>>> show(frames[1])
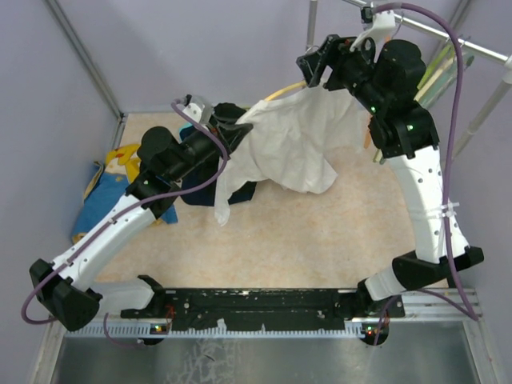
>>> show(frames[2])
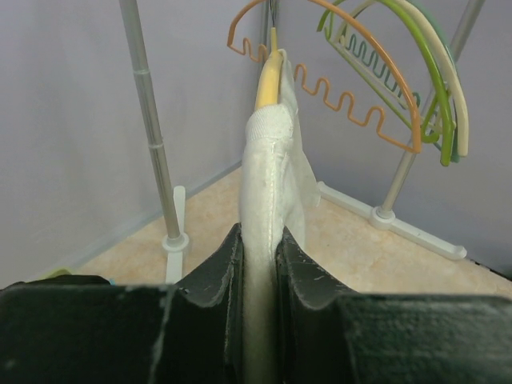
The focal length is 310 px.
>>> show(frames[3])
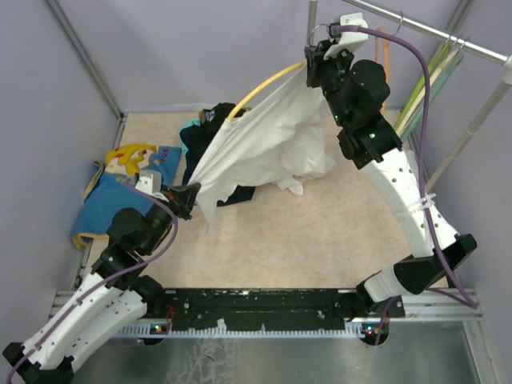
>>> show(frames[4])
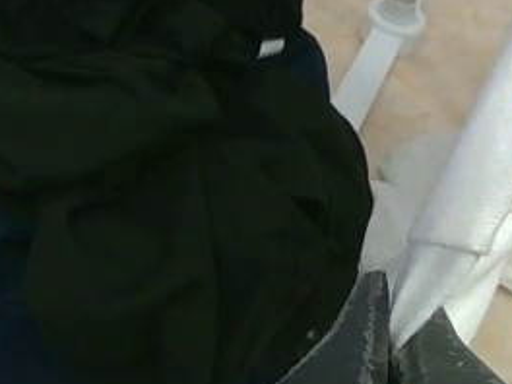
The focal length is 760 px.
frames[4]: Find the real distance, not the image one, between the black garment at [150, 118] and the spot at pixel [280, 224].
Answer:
75 millimetres.
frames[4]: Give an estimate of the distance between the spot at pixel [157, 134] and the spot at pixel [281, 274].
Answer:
85 millimetres.
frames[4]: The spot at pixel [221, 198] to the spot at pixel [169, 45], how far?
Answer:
86 millimetres.
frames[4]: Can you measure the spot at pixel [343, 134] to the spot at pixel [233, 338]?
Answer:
141 millimetres.
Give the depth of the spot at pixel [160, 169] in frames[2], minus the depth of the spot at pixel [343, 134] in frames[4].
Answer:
86 millimetres.
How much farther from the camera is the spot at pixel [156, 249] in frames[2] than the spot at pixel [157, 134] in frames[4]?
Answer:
301 millimetres.
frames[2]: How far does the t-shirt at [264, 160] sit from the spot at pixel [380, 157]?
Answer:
698 millimetres.
